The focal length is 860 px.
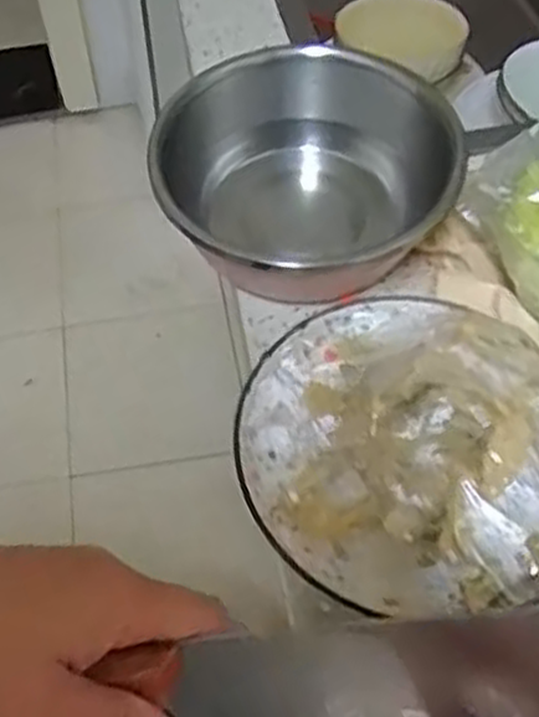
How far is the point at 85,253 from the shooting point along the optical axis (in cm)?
163.7

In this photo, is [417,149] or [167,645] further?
[417,149]

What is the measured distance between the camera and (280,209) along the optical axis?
2.245ft

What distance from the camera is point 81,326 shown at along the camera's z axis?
1541mm

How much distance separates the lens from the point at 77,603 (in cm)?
29.4

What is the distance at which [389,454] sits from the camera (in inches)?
20.56

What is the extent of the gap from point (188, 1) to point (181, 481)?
0.791 meters

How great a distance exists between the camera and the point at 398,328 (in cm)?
55.8

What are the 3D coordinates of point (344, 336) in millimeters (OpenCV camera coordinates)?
(47, -16, 565)

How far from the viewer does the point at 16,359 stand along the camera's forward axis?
1.519 metres

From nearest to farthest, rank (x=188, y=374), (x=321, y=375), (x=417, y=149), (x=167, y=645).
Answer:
(x=167, y=645), (x=321, y=375), (x=417, y=149), (x=188, y=374)

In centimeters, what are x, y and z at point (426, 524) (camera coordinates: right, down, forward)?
(8.2, 8.6, 48.4)

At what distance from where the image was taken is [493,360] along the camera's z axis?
0.523m

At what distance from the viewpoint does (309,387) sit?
55.3cm

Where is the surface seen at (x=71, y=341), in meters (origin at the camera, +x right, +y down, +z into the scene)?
(-0.358, -0.032, 1.527)

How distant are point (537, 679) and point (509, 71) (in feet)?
2.302

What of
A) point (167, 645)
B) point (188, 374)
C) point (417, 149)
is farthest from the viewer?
point (188, 374)

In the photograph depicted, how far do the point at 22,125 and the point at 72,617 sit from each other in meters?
1.756

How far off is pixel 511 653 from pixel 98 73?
1.666 metres

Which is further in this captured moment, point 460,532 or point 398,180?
point 398,180

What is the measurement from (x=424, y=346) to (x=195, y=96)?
26.6 cm

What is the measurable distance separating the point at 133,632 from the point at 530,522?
25.5 cm
